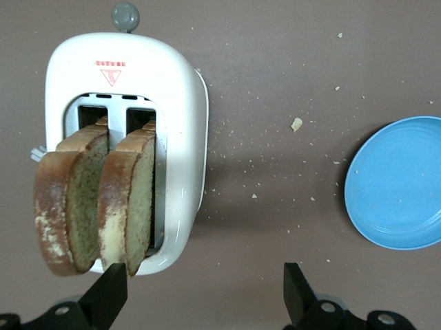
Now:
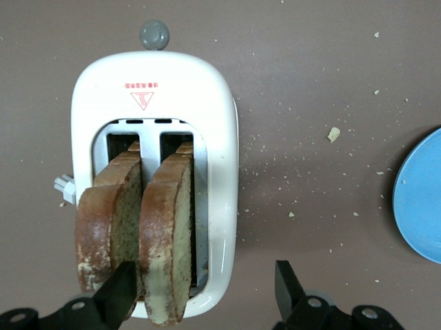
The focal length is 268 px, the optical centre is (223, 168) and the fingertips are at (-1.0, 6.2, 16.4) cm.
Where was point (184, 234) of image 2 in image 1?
[143, 202]
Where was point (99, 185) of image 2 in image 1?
[60, 151]
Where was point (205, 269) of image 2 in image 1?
[162, 232]
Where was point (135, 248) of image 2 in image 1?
[95, 212]
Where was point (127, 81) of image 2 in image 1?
[98, 59]
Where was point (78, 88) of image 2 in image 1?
[53, 62]
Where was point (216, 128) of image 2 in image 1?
[176, 107]
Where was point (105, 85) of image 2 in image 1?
[78, 61]
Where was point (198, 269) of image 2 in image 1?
[156, 234]
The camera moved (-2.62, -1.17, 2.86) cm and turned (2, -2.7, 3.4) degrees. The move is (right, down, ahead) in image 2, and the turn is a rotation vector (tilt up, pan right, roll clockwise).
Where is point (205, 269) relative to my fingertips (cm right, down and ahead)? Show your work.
In image 1: (162, 232)
Lens distortion: small
Corrected for the turn = (162, 232) rotated by (-2, 2.7, -3.4) degrees = (179, 244)
Parallax in x = 179 - 205 = -26 px
Pixels from centre = 179 - 223 = -44 px
Depth = (focal length * move right - pixels from centre * move ahead) / parallax = (268 * (-2.62) - (-44) * 2.86) / (-26) = (-702.16 - (-125.84)) / (-26) = -576.32 / (-26) = 22.2 cm
Right of the camera = (x - centre x) * depth / focal length = (205 - 223) * 22.2 / 268 = -1.5 cm
Down from the camera = (y - centre y) * depth / focal length = (269 - 168) * 22.2 / 268 = 8.4 cm
From the fingertips = (right, down, depth) - fingertips = (-1.5, 8.4, 22.2) - (-1.0, 6.2, 16.4) = (-0.5, 2.2, 5.8) cm
If I closed now, would that point be between the fingertips? no
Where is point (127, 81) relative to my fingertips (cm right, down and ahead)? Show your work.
In image 1: (98, 59)
Lens distortion: small, but the parallax is too slight for a reliable depth
Depth: about 19.1 cm
Right of the camera = (x - centre x) * depth / focal length = (127 - 223) * 19.1 / 268 = -6.8 cm
Down from the camera = (y - centre y) * depth / focal length = (81 - 168) * 19.1 / 268 = -6.2 cm
From the fingertips = (right, down, depth) - fingertips = (-6.8, -6.2, 19.1) - (-1.0, 6.2, 16.4) = (-5.8, -12.4, 2.7) cm
If I closed now, would that point be between the fingertips? no
